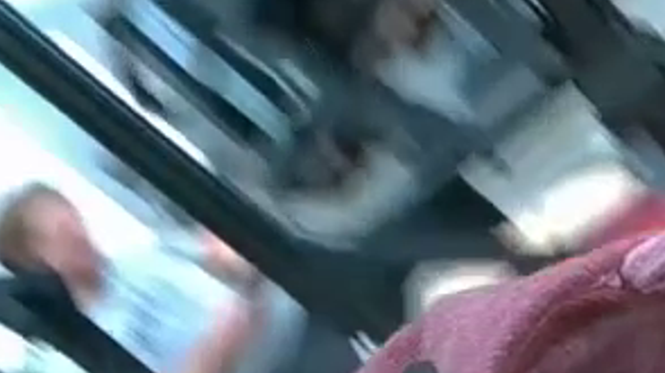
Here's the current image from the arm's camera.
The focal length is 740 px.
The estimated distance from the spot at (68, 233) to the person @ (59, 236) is 2.0 centimeters.
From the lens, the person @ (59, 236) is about 171.4 centimeters away.
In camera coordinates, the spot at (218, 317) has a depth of 169.0 centimeters.
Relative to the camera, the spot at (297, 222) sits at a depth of 71.5 centimeters.
